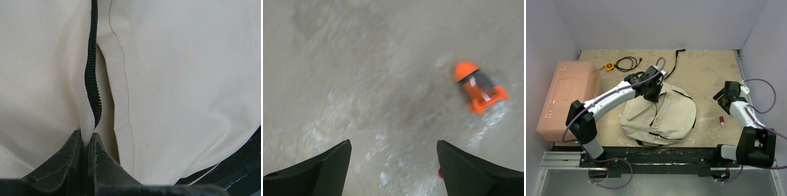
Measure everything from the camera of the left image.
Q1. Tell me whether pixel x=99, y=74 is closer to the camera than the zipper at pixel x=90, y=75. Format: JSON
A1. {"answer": false}

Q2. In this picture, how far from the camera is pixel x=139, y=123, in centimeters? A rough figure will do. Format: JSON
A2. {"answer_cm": 22}

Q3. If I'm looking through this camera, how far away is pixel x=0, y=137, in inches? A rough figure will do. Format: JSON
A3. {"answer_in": 6}

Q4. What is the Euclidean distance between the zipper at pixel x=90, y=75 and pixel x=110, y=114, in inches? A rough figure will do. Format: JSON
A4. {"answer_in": 2}

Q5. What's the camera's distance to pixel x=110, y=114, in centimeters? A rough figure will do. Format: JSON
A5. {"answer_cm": 20}

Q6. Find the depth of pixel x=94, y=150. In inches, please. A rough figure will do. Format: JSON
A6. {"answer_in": 4}

